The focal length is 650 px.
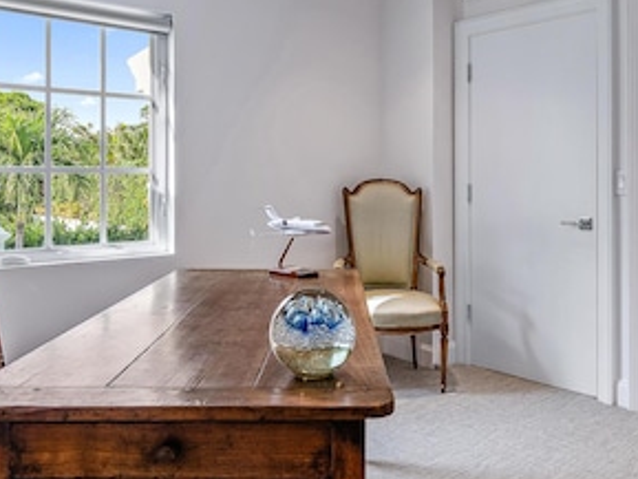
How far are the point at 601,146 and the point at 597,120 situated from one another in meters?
0.14

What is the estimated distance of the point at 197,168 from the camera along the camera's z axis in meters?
3.40

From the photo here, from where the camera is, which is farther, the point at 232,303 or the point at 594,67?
the point at 594,67

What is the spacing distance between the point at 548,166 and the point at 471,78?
745 mm

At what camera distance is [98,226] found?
3210 millimetres

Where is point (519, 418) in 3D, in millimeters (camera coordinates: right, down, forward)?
(955, 833, 3155)

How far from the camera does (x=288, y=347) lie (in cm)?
120

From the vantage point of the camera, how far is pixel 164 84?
3.31 m

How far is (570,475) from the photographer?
8.40 feet

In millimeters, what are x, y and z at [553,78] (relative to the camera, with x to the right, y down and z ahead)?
(1289, -894, 3469)

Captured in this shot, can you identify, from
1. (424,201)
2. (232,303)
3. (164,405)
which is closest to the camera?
(164,405)

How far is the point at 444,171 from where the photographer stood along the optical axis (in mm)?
3988

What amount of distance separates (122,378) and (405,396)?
2415 millimetres

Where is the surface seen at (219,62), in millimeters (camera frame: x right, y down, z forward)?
(-535, -962, 3429)

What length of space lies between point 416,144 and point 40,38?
2.20 metres

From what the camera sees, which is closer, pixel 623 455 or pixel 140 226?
pixel 623 455

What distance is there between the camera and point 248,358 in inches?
54.4

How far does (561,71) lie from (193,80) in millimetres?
1983

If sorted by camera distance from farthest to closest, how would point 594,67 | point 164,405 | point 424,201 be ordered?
point 424,201, point 594,67, point 164,405

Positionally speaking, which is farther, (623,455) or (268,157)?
(268,157)

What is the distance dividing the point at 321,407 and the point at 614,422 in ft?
8.27

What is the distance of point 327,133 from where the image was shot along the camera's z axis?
3929mm

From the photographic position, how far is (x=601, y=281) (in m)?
3.36
